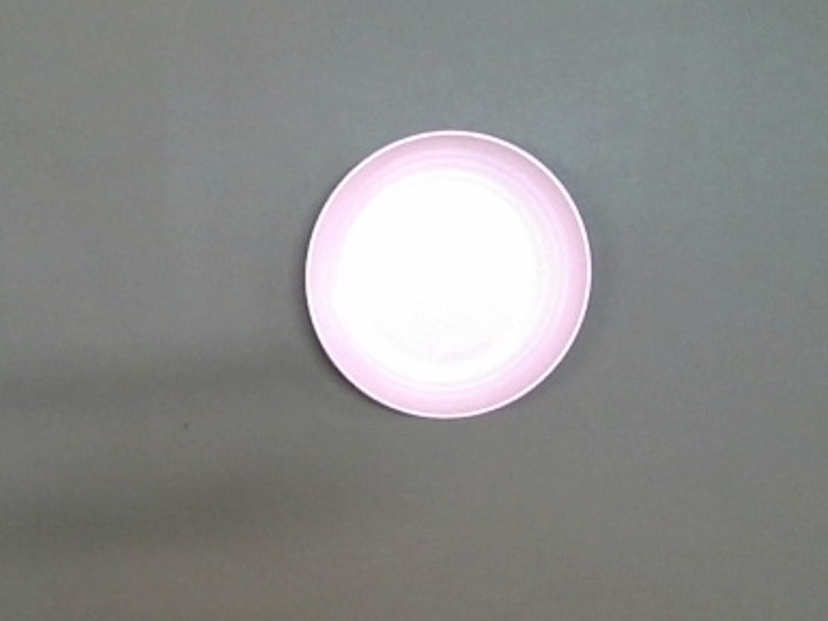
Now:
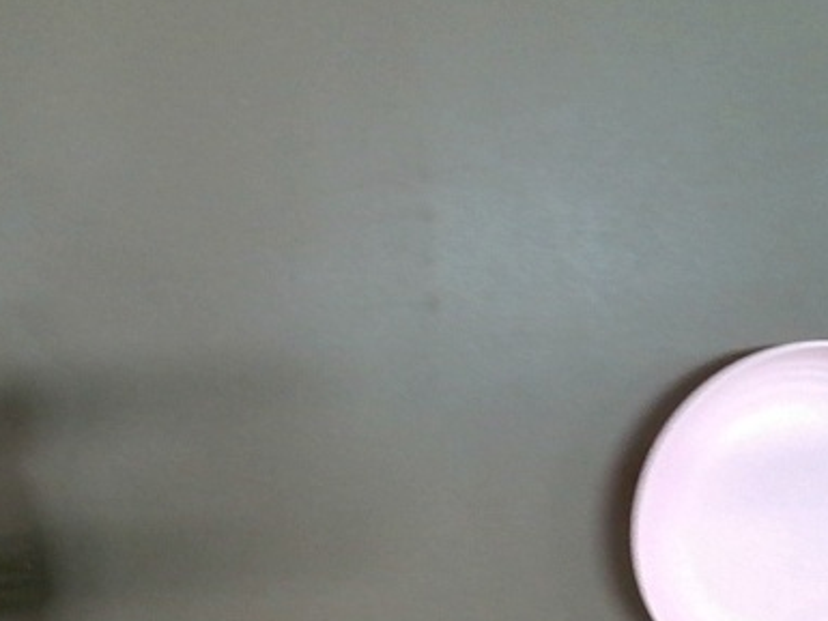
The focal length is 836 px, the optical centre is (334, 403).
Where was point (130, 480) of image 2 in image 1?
out of view
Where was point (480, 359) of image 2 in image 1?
[198, 146]
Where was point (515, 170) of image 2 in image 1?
out of view
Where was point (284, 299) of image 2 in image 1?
[49, 97]
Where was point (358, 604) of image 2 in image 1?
[110, 335]
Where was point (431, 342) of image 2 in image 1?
[160, 132]
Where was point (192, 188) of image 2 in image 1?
out of view
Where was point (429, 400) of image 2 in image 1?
[160, 178]
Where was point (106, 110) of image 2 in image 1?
out of view
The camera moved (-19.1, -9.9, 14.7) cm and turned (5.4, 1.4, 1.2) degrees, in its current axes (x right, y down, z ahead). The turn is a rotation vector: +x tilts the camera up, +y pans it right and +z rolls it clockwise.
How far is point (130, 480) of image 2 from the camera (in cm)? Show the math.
Match in image 1: out of view, so can't triangulate
Depth by eye: about 44.6 cm
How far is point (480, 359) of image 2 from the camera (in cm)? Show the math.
Match in image 1: (198, 146)
Lens distortion: small
Without the rotation = (198, 146) rotated by (-5.4, -1.4, -1.2) degrees = (176, 232)
Disparity in x = 176 - 480 = -304 px
Pixels from centre = 176 - 334 = -158 px
Depth = (focal length * move right - pixels from centre * move ahead) / disparity = (836 * (-19.1) - (-158) * 14.7) / (-304) = (-15967.6 - (-2322.6)) / (-304) = -13645 / (-304) = 44.9 cm
